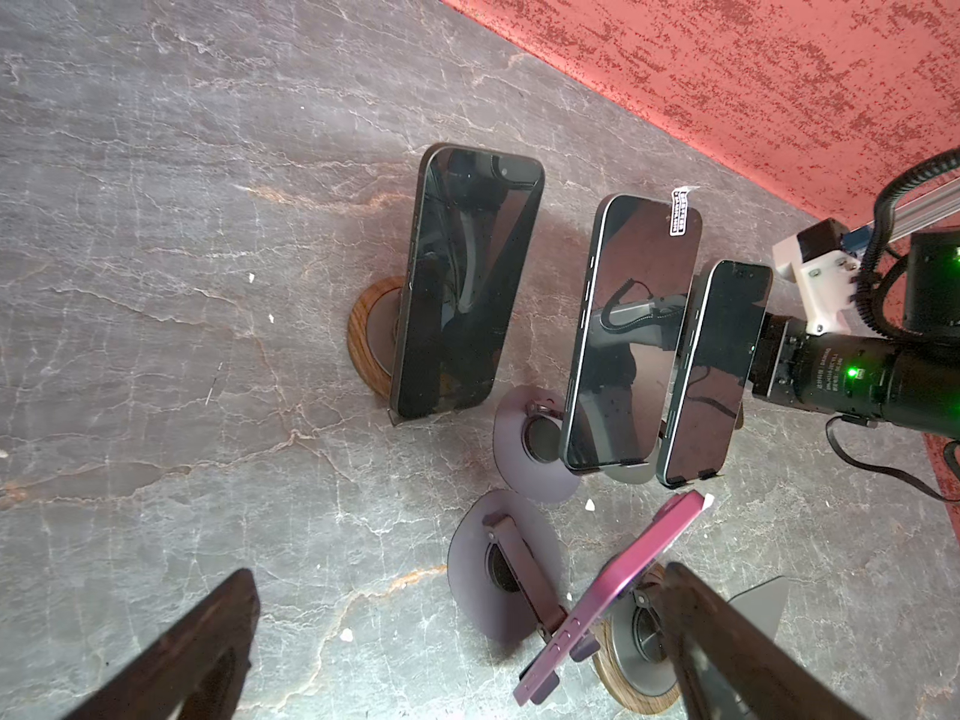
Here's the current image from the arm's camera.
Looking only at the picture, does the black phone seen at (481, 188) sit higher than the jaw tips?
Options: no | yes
yes
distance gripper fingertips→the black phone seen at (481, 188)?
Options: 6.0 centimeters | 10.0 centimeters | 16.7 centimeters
16.7 centimeters
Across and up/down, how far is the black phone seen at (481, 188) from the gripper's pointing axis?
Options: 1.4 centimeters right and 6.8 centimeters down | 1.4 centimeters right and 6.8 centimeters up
1.4 centimeters right and 6.8 centimeters up
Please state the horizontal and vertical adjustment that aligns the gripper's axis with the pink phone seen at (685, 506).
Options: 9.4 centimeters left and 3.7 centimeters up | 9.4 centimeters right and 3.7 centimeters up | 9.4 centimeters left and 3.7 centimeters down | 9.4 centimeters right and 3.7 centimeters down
9.4 centimeters right and 3.7 centimeters down
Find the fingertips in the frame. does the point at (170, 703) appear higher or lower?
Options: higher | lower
lower
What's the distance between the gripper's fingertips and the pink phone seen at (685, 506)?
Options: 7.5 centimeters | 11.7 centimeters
11.7 centimeters
